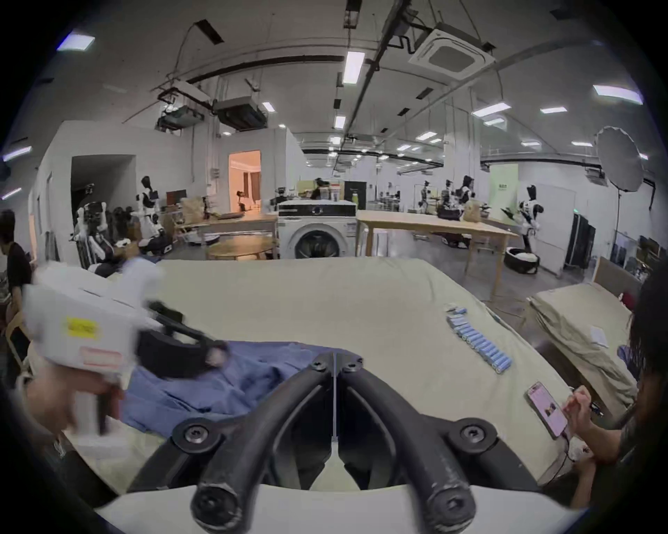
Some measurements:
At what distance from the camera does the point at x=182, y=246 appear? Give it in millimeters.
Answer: Maybe 3369 millimeters.
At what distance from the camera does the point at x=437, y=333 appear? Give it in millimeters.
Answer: Maybe 498 millimeters.
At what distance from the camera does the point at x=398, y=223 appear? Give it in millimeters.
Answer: Maybe 1392 millimeters.
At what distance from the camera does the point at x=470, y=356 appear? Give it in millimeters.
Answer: Maybe 401 millimeters.
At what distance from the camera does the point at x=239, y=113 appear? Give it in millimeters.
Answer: Maybe 3748 millimeters.
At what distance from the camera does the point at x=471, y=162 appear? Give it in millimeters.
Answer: Maybe 4718 millimeters.
